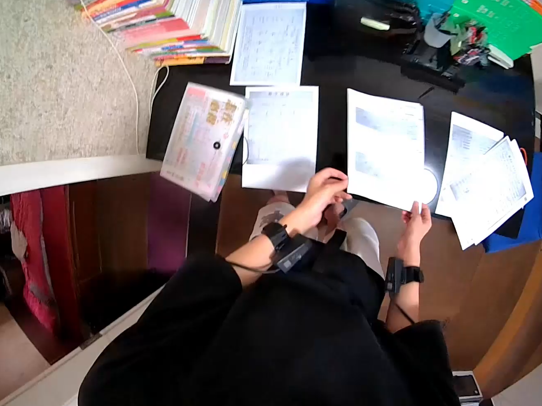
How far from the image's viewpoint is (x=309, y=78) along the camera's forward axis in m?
1.213

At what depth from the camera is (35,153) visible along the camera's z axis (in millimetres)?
400

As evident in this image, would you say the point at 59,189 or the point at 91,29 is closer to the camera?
the point at 91,29

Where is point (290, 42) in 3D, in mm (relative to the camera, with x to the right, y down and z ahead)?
(62, -467, 629)

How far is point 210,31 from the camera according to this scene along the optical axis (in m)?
0.529

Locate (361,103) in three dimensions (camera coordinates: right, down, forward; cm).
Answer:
(23.4, -25.3, 58.2)

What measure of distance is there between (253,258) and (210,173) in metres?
0.395

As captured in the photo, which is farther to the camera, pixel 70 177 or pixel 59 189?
pixel 59 189

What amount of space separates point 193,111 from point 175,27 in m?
0.283

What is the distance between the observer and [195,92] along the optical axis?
710mm

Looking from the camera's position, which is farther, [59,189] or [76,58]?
[59,189]

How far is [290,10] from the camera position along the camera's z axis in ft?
1.951

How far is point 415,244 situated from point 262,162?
46.5cm

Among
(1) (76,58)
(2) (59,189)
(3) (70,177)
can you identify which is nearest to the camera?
(1) (76,58)

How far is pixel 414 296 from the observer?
421 millimetres

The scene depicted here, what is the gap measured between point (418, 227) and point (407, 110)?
0.308 m

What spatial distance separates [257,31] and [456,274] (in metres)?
1.682

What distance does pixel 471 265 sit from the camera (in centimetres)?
120.5

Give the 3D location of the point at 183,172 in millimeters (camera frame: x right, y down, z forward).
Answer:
(-277, -98, 770)

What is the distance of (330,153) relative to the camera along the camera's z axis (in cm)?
134.2

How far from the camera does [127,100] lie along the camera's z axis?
26.46 inches

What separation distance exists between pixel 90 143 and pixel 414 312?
903 mm

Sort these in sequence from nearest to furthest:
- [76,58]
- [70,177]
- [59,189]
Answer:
[76,58], [70,177], [59,189]
